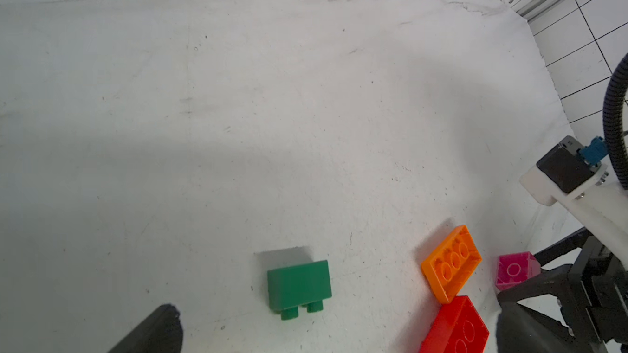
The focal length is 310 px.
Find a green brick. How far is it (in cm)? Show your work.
Pixel: (297, 284)
Endpoints: (268, 296), (330, 285)
Apparent size = √((330 - 268)² + (296 - 285)²) = 63 px
True size ≈ 3.4 cm
Distance from the camera = focal length · true size / apparent size = 310 · 3.4 / 63 = 16.7 cm
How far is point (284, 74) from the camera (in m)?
0.231
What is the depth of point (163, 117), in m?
0.169
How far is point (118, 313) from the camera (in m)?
0.130
